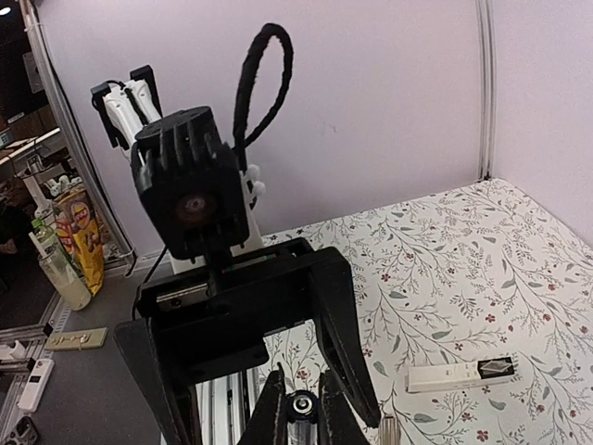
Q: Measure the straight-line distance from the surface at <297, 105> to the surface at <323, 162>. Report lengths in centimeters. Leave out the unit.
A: 15.3
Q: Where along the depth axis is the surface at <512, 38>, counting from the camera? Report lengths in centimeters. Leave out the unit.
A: 53.5
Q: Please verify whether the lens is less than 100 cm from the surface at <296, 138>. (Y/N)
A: Y.
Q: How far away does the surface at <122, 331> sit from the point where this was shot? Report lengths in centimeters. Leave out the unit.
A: 12.4
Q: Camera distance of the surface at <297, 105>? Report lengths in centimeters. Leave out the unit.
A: 66.2
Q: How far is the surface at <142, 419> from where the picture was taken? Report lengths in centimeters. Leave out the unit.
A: 39.1
